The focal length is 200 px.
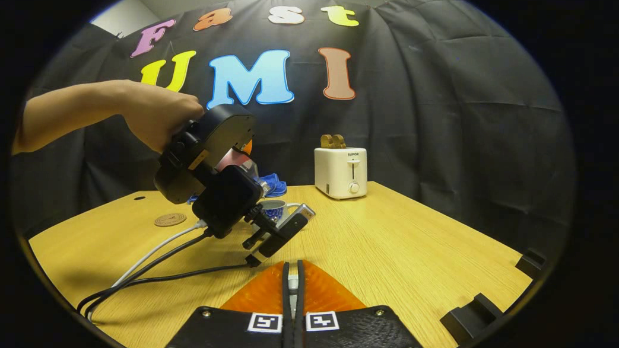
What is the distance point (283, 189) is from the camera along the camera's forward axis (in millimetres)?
658

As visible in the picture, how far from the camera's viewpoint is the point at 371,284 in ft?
0.615

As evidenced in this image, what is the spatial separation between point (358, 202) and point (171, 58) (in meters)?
1.069

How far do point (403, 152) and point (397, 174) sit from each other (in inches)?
4.34

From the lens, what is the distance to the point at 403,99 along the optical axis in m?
0.708

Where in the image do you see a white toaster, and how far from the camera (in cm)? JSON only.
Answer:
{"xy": [340, 172], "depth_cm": 53.6}

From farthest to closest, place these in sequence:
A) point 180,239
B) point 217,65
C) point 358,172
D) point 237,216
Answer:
point 217,65 → point 358,172 → point 180,239 → point 237,216

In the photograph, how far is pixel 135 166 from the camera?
1.941ft

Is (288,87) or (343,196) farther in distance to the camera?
(288,87)

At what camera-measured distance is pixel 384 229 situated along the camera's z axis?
343 mm

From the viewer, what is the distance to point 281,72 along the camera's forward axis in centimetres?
67.9

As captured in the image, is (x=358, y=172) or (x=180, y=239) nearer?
(x=180, y=239)

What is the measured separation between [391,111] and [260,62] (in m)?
0.612

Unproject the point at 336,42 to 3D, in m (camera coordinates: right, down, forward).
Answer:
(0.150, -0.720, 0.698)

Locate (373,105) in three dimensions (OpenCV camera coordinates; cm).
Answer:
(29.3, -35.3, 77.5)

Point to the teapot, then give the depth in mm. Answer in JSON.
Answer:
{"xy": [273, 207], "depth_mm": 335}

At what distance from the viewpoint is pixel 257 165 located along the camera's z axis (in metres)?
0.728

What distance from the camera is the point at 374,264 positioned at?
0.229m

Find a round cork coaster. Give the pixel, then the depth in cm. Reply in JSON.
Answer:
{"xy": [170, 219], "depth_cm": 38.1}

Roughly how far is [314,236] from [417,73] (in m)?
0.855
